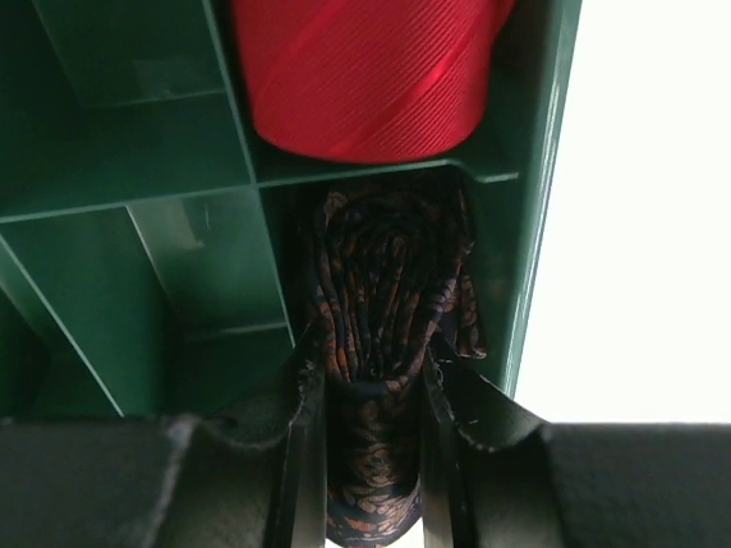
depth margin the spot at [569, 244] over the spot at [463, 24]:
13 cm
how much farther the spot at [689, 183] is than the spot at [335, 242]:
8 cm
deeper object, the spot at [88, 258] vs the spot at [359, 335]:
the spot at [88, 258]
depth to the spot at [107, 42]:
16 cm
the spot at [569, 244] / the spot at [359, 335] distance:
15 cm
